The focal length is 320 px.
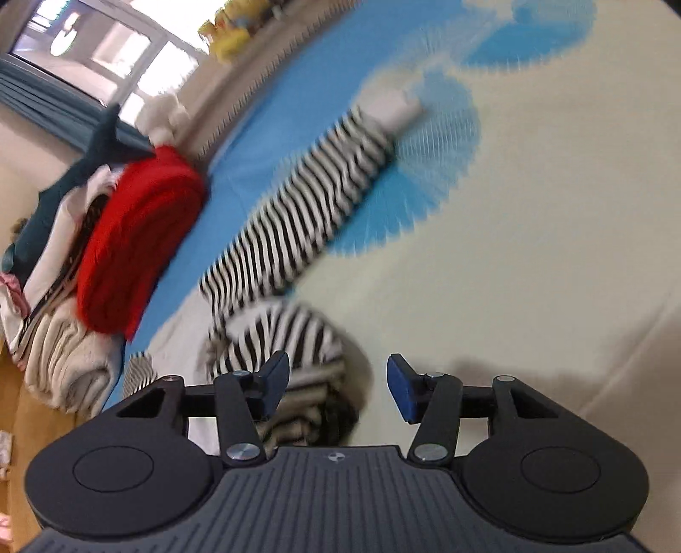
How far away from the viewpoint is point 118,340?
0.85 metres

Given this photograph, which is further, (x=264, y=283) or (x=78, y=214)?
(x=78, y=214)

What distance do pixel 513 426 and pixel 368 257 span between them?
9.28 inches

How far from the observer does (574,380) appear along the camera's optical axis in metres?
0.14

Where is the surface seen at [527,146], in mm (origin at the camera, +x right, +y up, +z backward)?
(154, 115, -211)

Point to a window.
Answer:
(107, 47)

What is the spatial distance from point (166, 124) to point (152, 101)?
0.13 m

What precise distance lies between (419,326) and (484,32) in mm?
397

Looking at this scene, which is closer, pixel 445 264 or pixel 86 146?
pixel 445 264

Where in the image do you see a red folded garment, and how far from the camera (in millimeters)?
(141, 238), 721 millimeters

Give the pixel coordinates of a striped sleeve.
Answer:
[307, 221]

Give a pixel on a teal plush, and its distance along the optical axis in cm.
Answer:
(90, 158), 68.8 cm

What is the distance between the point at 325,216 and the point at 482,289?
0.19 meters

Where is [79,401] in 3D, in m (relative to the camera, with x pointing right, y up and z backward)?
(-1.012, -0.444, -0.870)

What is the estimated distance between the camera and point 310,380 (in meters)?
0.23

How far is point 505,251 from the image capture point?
0.657ft

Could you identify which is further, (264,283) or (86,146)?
(86,146)

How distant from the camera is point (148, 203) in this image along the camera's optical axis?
0.69 m

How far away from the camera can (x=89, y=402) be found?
0.88 m

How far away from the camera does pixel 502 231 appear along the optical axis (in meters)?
0.21

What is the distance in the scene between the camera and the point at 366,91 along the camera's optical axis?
0.41 metres
